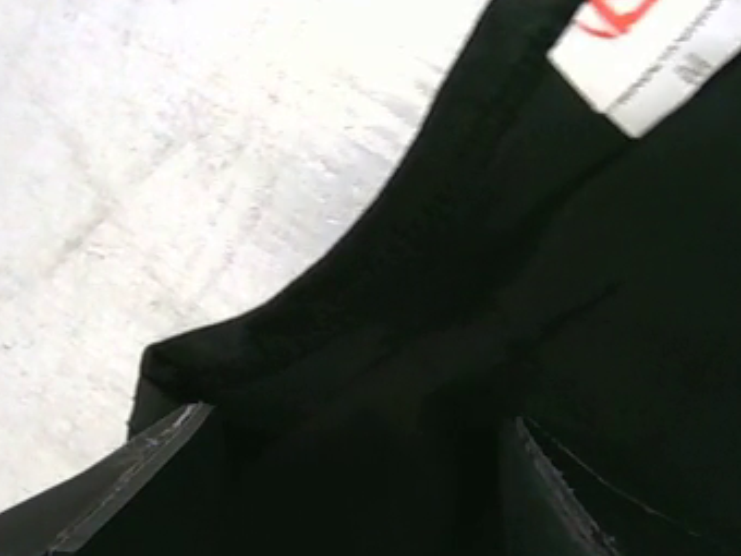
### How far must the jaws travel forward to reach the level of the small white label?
4.8 cm

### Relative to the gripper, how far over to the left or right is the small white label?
5.2 cm right

